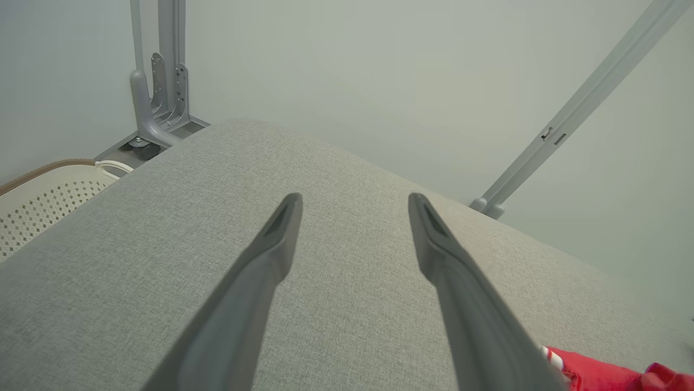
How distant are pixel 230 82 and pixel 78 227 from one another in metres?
0.62

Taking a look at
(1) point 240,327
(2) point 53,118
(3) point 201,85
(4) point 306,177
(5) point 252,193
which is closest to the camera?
(1) point 240,327

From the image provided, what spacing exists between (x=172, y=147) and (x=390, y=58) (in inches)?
20.12

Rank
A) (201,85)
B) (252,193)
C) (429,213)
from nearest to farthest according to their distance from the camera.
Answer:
1. (429,213)
2. (252,193)
3. (201,85)

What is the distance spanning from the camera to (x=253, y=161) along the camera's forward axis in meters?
0.38

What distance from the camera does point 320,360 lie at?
0.722 feet

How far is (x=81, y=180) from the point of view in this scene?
1.749ft

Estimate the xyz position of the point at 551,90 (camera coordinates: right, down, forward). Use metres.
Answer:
(0.481, -0.227, 0.603)

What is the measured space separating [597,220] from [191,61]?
4.209 feet

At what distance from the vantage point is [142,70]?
2.088 feet

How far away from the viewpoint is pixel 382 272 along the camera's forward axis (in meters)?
0.30

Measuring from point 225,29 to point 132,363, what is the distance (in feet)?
2.46

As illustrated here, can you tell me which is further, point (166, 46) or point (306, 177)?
point (166, 46)

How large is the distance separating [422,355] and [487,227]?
0.29 metres

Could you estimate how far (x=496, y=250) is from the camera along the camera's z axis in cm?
40.6

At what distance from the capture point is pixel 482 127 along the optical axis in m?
0.68

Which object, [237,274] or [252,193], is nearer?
[237,274]

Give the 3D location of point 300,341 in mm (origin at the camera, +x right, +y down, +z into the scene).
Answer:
(-39, 132, 226)

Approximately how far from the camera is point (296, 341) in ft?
0.74

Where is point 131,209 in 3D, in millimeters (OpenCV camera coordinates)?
(-226, 23, 271)

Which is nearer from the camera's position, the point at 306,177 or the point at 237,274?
the point at 237,274

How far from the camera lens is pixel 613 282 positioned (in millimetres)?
486

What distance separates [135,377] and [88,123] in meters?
0.62
